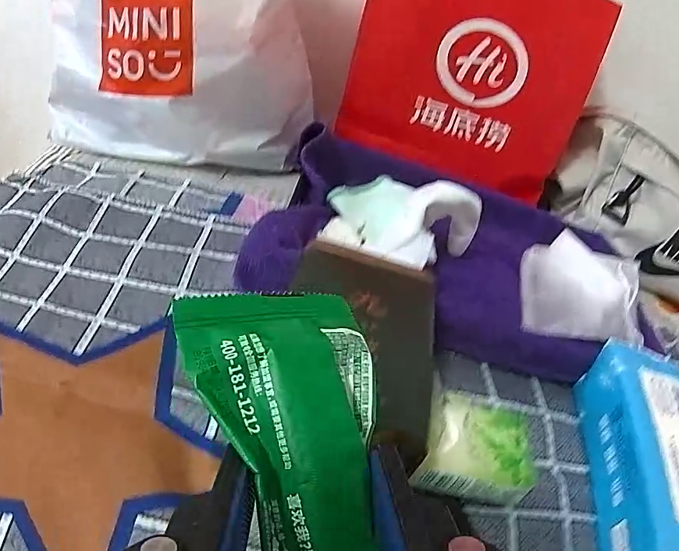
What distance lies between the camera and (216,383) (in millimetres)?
112

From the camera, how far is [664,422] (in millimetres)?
242

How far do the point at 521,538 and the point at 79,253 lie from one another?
33.7 centimetres

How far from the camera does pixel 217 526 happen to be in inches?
3.03

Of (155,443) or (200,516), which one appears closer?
(200,516)

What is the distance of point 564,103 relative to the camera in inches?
16.18

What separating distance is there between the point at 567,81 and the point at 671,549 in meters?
0.40

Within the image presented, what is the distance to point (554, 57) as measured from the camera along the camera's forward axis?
15.09 inches

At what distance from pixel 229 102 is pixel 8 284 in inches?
8.57

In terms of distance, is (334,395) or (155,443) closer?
(334,395)

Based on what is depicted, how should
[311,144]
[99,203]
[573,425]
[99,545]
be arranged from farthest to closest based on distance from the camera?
1. [311,144]
2. [99,203]
3. [573,425]
4. [99,545]

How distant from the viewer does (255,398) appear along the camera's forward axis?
11.2 cm

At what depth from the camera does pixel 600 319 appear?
356 millimetres

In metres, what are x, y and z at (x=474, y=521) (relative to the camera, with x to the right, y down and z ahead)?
(0.075, 0.129, 0.225)

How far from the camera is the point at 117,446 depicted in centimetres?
20.5

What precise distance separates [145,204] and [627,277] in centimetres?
40.2

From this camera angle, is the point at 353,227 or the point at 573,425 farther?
the point at 353,227

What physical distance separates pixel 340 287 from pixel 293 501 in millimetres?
153

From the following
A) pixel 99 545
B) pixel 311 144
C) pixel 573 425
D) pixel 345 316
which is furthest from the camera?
pixel 311 144

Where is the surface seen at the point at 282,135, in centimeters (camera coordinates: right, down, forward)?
(-4.9, -12.8, 42.0)

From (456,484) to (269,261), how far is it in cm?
16.8

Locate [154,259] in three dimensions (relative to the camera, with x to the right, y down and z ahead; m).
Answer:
(-0.126, -0.013, 0.314)

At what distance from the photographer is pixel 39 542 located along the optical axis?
156 millimetres
